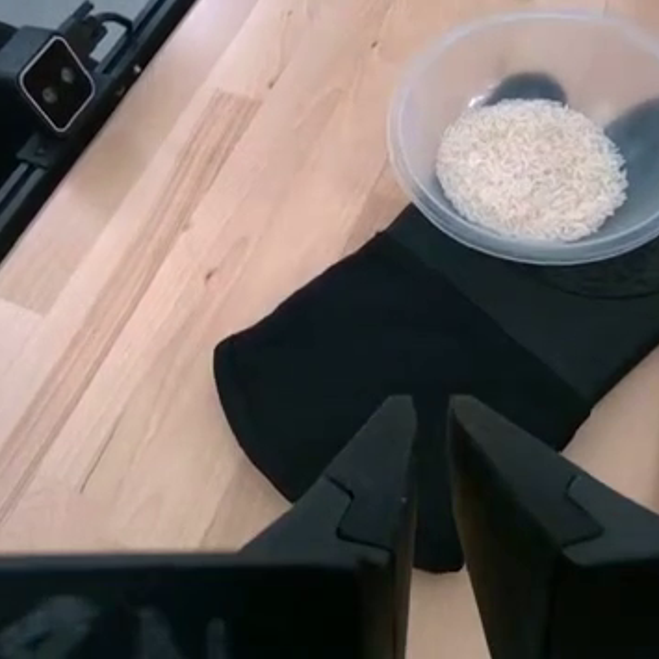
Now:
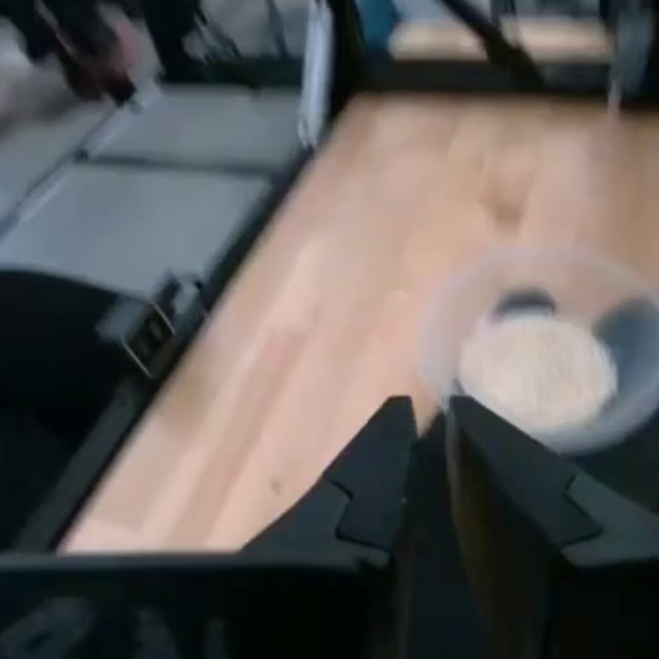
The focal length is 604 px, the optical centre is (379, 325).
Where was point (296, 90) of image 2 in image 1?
out of view
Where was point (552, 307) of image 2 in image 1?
[561, 95]
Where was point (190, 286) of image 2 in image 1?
[116, 28]
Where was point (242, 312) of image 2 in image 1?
[181, 66]
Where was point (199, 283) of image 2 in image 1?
[128, 23]
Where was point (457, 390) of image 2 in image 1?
[434, 181]
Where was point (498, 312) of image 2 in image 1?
[495, 95]
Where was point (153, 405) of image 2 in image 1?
[71, 171]
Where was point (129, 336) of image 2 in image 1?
[24, 72]
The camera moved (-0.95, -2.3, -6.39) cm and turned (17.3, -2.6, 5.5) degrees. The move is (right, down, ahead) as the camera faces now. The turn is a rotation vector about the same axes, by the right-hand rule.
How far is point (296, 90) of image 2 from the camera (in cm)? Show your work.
In image 1: out of view, so can't triangulate
Depth by eye ≈ 75.9 cm
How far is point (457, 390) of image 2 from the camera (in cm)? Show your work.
In image 1: (434, 181)
Lens distortion: small
With the camera's turn undone = (434, 181) rotated by (-17.3, 2.6, -5.5) degrees = (455, 360)
Parallax in y = 360 − 390 = -30 px
Pixels from centre = 360 − 325 = 35 px
Depth = (focal length × move down − pixels from centre × move ahead) ÷ parallax = (604 × (-2.3) − 35 × (-6.39)) ÷ (-30) = (-1389.2 − (-223.65)) ÷ (-30) = -1165.55 ÷ (-30) = 38.9 cm
